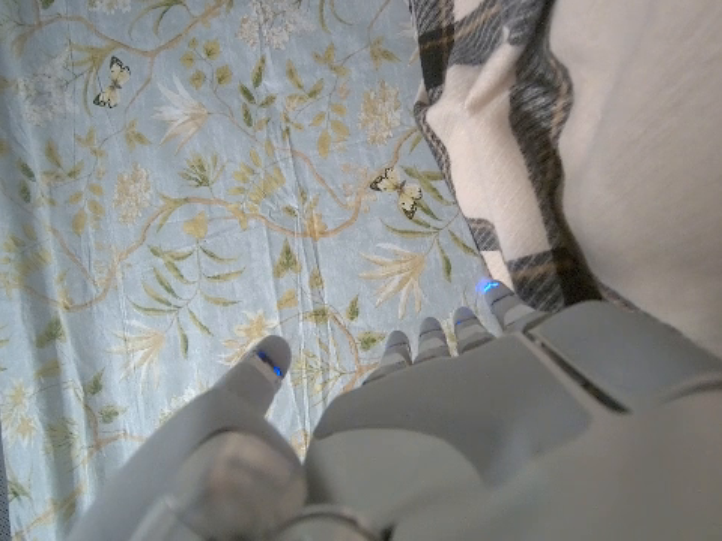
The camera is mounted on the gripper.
Prompt: Need depth of the floral curtain seen at <139, 226> from the camera.
Response: 59.2 cm.

Prompt: between the point at <536, 241> and the point at <342, 132> which is further from camera
Response: The point at <342, 132>.

Prompt: How much distance separates the camera from the point at <26, 492>?
Response: 57.8 cm.

Prompt: What distance separates the point at <594, 196> from the camera?
Response: 15.5 cm.

Prompt: What's the 3D distance the floral curtain seen at <139, 226> to the point at <342, 132>?
Response: 36.7 cm.

Prompt: Estimate how far the point at <343, 170> lies from the point at <594, 196> in the physical scene.
Response: 43.0 cm.

Prompt: What's the depth of the point at <360, 63> in this frame?
Response: 55.6 cm.

Prompt: Estimate the camera's range to the point at <343, 170>.
Response: 54.6 cm.

